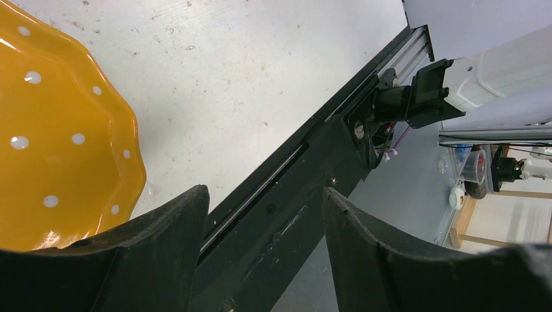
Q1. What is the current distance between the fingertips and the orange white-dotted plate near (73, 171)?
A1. 13.7 centimeters

